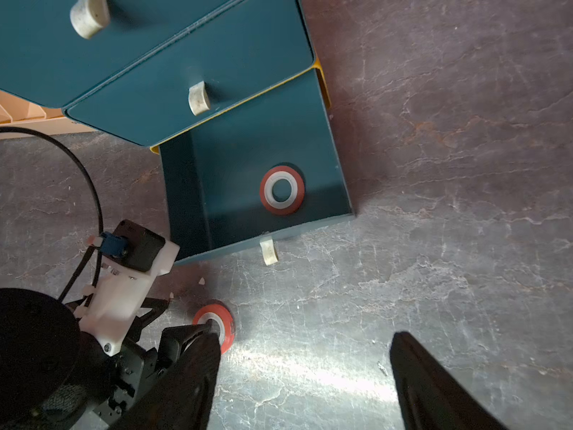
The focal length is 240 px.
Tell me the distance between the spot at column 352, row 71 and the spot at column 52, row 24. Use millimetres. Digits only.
249
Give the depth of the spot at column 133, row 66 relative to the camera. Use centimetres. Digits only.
16.7
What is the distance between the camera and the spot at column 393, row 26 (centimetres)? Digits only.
25.8
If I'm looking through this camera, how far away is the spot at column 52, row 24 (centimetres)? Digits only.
13.6
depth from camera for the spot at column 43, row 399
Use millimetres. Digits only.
116
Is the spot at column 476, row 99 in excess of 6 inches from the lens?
Yep
